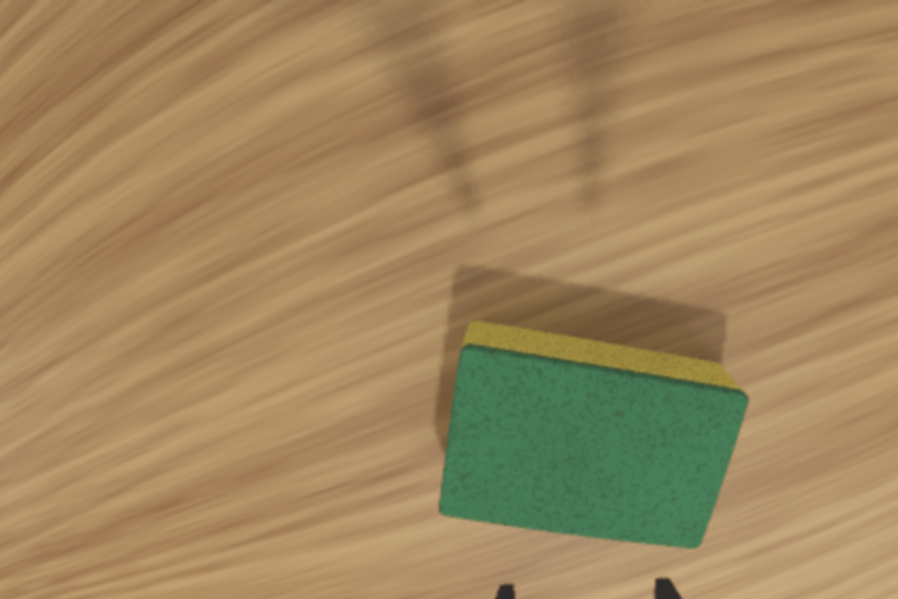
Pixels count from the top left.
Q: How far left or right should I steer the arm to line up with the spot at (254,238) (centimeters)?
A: Around 13.6 cm left.
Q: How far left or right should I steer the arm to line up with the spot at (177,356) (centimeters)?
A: Around 18.5 cm left.
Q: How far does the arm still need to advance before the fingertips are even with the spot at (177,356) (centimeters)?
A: Roughly 13.1 cm ahead of the tips.
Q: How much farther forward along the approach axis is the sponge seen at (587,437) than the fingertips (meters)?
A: I'd say 0.093 m.
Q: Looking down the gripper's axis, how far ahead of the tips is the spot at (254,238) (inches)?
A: 5.2 in ahead.
